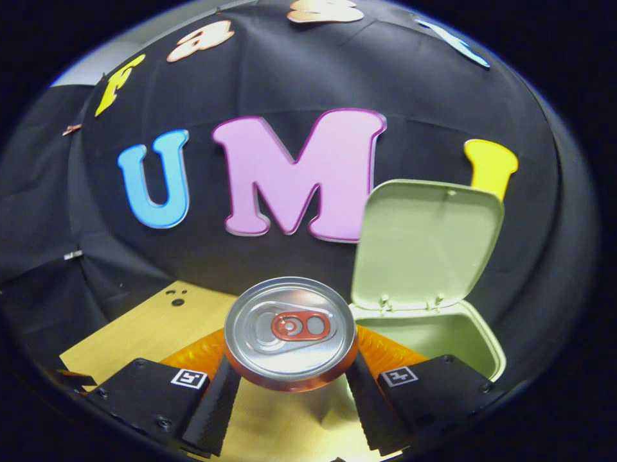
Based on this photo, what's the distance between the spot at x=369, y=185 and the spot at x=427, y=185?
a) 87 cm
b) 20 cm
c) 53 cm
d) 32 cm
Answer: b) 20 cm
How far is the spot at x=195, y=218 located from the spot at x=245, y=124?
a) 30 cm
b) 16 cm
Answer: a) 30 cm
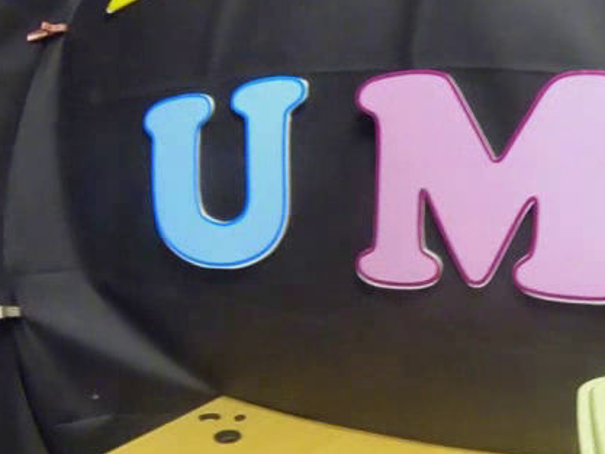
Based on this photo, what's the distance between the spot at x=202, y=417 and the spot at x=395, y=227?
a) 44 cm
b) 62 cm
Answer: b) 62 cm
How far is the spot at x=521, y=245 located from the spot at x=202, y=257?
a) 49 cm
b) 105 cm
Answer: a) 49 cm
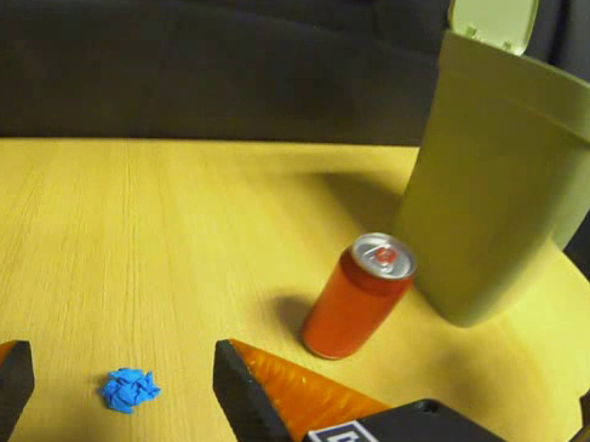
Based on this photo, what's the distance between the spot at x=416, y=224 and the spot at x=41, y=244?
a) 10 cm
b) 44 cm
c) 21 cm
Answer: b) 44 cm
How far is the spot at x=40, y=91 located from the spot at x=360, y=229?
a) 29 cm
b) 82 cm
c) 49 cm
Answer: c) 49 cm
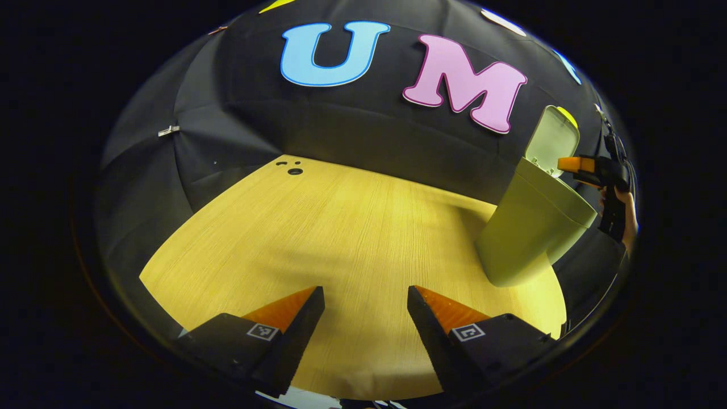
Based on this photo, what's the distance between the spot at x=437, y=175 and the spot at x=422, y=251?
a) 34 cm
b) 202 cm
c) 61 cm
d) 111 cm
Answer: a) 34 cm
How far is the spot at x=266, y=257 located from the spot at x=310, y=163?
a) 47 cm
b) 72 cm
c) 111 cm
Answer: a) 47 cm
